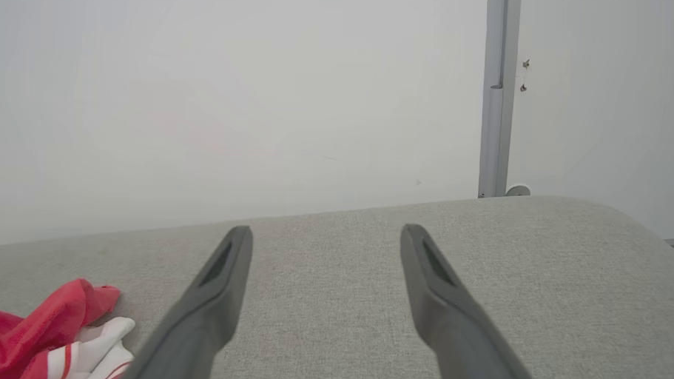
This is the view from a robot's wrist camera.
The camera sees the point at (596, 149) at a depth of 26.1in.
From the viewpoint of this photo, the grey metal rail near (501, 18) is 22.0in away.
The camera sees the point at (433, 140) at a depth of 24.0in.
